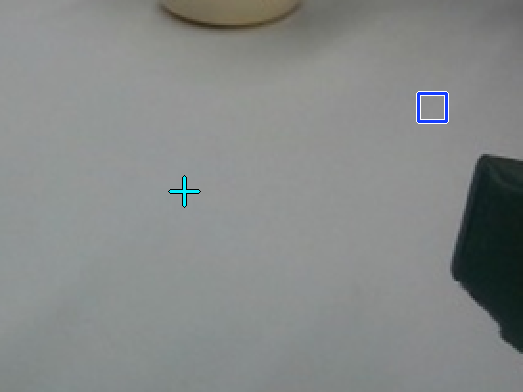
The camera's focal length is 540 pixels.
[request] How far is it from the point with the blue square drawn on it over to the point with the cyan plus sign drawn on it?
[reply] 14.4 centimeters
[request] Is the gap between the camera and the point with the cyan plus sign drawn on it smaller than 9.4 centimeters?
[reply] no
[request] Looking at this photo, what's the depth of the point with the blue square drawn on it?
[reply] 29.6 centimeters
